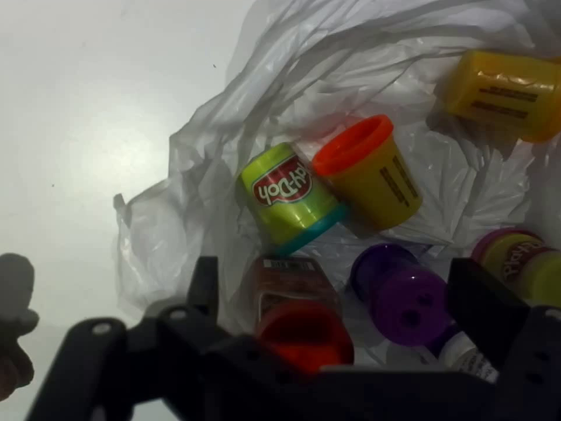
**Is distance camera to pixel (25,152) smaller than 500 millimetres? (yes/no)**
Yes

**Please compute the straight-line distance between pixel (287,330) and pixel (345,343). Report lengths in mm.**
25 millimetres

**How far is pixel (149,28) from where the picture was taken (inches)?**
10.3 inches

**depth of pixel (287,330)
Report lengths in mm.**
189 millimetres

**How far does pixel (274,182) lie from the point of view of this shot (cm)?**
24.1 centimetres

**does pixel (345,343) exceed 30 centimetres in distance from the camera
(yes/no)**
No

